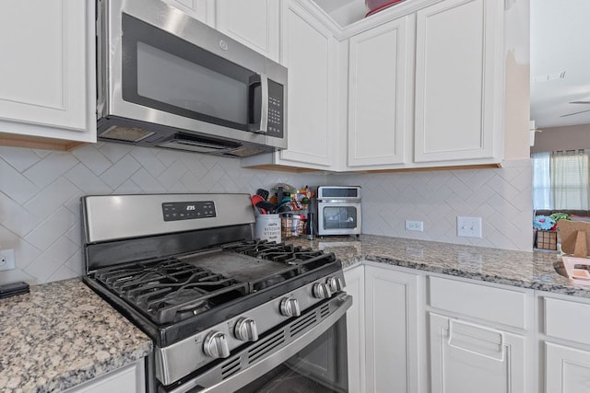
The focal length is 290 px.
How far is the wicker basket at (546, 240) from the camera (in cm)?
154.7
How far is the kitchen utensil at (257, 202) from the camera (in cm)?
170.4
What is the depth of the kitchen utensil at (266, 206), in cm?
170.9
